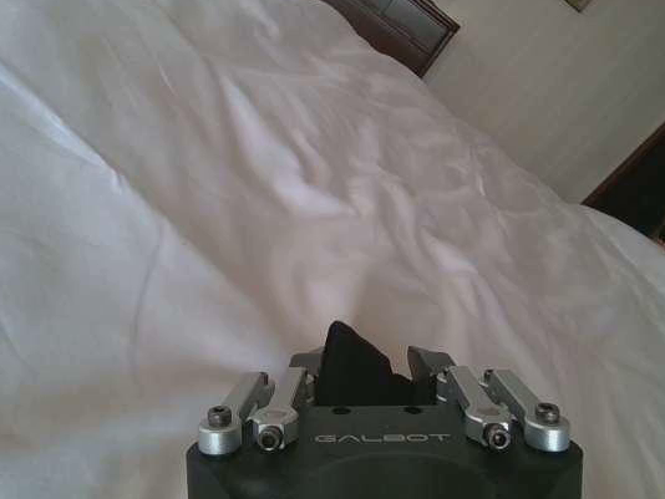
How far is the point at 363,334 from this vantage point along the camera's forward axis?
9.76 inches

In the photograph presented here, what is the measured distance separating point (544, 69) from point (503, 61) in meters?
0.279

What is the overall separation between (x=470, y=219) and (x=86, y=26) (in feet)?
1.315

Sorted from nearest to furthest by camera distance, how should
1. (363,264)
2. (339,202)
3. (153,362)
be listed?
1. (153,362)
2. (363,264)
3. (339,202)

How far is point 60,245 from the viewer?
17.2cm

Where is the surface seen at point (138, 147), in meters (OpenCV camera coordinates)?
(-0.088, -0.047, 0.225)

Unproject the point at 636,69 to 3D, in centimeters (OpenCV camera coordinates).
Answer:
(200.5, -119.1, 317.3)

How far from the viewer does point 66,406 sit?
14.5 centimetres

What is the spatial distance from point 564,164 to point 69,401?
382.7cm

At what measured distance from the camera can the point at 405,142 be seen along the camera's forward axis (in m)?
0.651

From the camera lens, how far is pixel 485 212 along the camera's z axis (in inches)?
23.38

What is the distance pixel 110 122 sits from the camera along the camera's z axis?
219 millimetres

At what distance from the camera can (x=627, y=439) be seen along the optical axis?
36.2 centimetres

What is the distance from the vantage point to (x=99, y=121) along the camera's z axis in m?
0.213

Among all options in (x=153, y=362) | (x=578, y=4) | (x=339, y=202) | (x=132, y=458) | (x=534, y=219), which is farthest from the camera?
(x=578, y=4)

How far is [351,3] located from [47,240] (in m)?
2.945

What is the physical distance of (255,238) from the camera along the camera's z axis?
10.17 inches

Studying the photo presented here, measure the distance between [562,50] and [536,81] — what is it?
240 mm

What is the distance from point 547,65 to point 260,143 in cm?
344.4

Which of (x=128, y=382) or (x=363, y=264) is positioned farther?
(x=363, y=264)

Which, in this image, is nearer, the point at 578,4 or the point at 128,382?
the point at 128,382

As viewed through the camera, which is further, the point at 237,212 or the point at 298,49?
the point at 298,49

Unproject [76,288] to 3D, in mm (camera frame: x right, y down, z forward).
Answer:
(-88, 13, 169)
